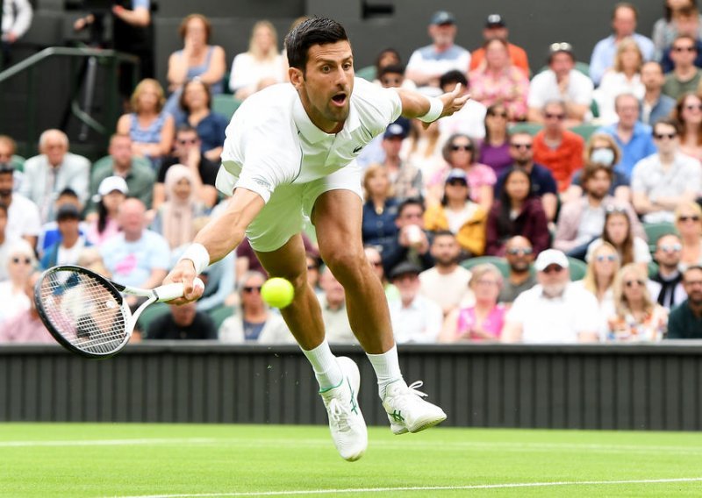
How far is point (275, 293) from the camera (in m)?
6.000
